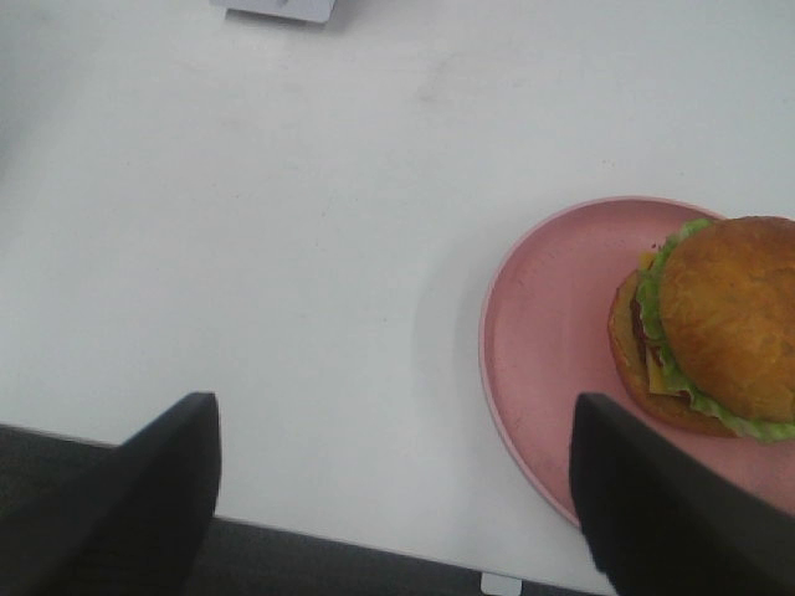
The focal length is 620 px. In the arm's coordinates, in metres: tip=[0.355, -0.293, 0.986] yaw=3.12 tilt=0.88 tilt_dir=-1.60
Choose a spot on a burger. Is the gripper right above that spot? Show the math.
Burger: pixel (716, 328)
Where the gripper would land: (380, 553)
Offset right in the picture ~ 0.173 m
Offset up in the picture ~ 0.103 m
Picture right, in the arm's axes = (cos(yaw), sin(yaw)) = (cos(3.12), sin(3.12)) = (-1.000, 0.022)
Picture up, in the arm's axes = (-sin(yaw), cos(yaw)) = (-0.022, -1.000)
Move = offset right * picture right + offset up * picture up = 0.173 * (-1.000, 0.022) + 0.103 * (-0.022, -1.000) = (-0.175, -0.099) m
Target = tip + move = (0.355, -0.293) + (-0.175, -0.099) = (0.180, -0.392) m
Length of the move = sqrt((-0.175)**2 + (-0.099)**2) = 0.201 m
Lined up (within 0.02 m)? 0.201 >= 0.02, so no
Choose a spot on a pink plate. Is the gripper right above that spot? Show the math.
Pink plate: pixel (548, 337)
Where the gripper would land: (380, 553)
Offset right in the picture ~ 0.099 m
Offset up in the picture ~ 0.117 m
Picture right, in the arm's axes = (cos(yaw), sin(yaw)) = (cos(3.12), sin(3.12)) = (-1.000, 0.022)
Picture up, in the arm's axes = (-sin(yaw), cos(yaw)) = (-0.022, -1.000)
Move = offset right * picture right + offset up * picture up = 0.099 * (-1.000, 0.022) + 0.117 * (-0.022, -1.000) = (-0.102, -0.115) m
Target = tip + move = (0.355, -0.293) + (-0.102, -0.115) = (0.253, -0.408) m
Length of the move = sqrt((-0.102)**2 + (-0.115)**2) = 0.154 m
Lined up (within 0.02 m)? 0.154 >= 0.02, so no
